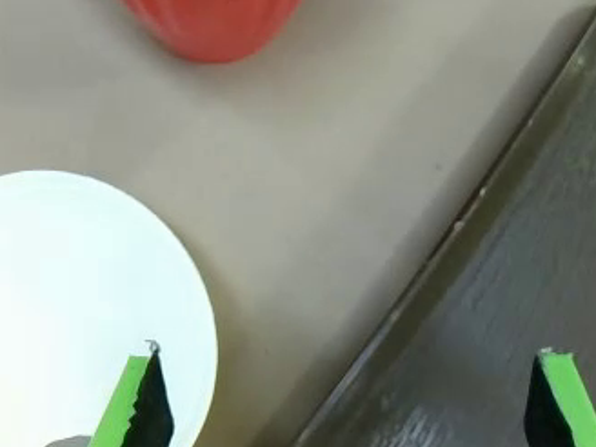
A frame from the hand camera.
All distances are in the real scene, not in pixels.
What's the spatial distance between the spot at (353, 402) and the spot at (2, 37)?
208 millimeters
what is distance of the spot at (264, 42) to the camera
249 millimeters
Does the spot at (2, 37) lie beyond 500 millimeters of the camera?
no
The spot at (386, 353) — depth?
245 millimeters
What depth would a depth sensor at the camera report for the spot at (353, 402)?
244 millimeters
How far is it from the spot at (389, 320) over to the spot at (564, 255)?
84 millimeters
